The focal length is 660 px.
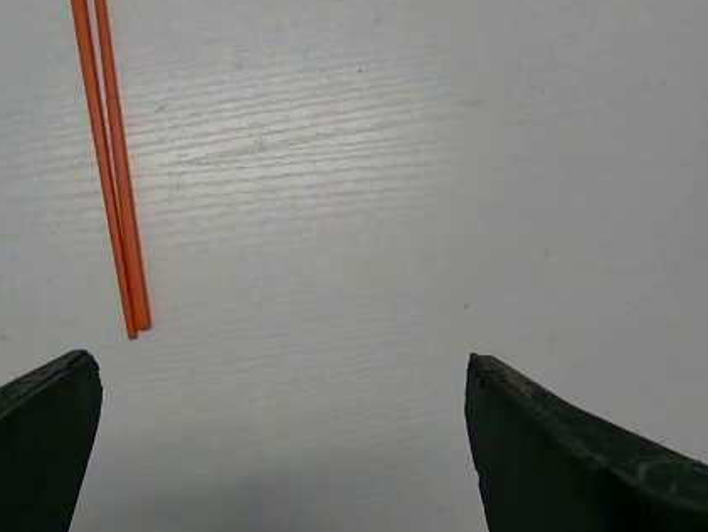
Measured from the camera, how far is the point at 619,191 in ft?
1.091

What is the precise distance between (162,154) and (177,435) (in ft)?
0.414

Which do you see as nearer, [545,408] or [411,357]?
[545,408]

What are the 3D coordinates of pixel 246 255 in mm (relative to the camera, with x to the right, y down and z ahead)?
(-49, -5, 298)

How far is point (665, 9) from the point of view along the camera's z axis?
0.343m

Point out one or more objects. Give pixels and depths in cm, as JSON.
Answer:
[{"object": "table", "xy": [535, 86], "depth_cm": 32.8}]

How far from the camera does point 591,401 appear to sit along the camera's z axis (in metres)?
0.323

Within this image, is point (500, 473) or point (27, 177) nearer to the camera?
point (500, 473)

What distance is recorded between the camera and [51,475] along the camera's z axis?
11.6 cm

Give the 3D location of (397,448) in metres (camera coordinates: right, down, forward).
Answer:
(0.020, 0.085, 0.305)

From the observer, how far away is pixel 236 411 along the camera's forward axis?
29.3cm

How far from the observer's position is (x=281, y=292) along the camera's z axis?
0.984 ft

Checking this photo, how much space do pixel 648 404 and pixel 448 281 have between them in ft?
0.383

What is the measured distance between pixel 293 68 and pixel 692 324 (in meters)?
0.230

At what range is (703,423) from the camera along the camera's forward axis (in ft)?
1.094

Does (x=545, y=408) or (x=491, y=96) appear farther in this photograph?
(x=491, y=96)

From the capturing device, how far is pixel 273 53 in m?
0.305

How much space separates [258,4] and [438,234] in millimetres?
135
